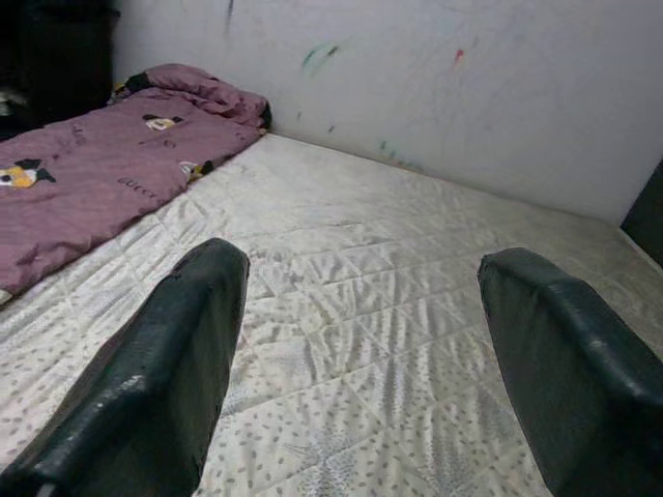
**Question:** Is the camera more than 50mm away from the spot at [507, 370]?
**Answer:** yes

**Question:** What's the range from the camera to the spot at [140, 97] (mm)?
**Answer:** Its depth is about 1359mm.

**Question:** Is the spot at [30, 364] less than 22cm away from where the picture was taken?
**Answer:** no

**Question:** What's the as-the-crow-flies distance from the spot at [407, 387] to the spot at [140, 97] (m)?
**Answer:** Straight line: 1.25m.

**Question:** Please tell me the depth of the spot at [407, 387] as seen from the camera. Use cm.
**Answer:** 61cm, roughly.

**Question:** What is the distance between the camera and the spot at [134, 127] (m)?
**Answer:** About 1.17m from the camera.

